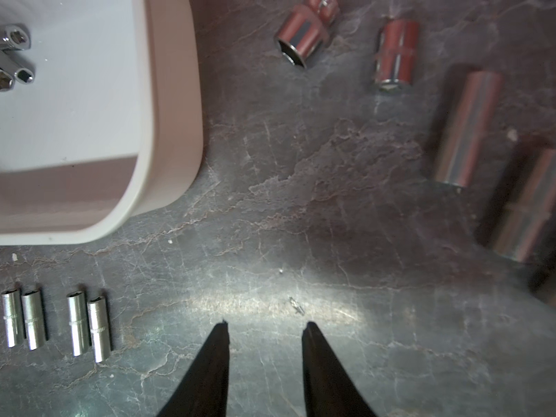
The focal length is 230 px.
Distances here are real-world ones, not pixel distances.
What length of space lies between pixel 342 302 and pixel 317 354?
0.242ft

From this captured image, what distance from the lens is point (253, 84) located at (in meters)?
0.14

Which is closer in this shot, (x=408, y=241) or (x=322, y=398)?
(x=322, y=398)

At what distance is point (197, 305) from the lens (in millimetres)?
166

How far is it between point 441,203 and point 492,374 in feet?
0.29

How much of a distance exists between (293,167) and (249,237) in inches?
1.98

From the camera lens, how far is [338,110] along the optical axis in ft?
0.44

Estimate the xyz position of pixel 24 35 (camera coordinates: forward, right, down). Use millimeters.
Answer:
(164, -196, -124)

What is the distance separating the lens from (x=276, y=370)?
15.8cm

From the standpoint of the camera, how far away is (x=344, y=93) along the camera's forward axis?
0.13 m

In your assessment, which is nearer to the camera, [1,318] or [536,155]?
[536,155]

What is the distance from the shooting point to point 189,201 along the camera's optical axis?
0.520ft

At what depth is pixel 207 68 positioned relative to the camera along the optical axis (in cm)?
14.6

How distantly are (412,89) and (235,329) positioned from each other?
17.2 centimetres

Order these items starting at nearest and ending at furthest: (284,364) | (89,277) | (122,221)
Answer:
(122,221) < (284,364) < (89,277)

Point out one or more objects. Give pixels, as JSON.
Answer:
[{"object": "storage box", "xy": [167, 108]}]

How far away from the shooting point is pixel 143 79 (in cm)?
8.4

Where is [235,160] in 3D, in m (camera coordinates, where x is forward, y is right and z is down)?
(0.149, -0.028, -0.029)
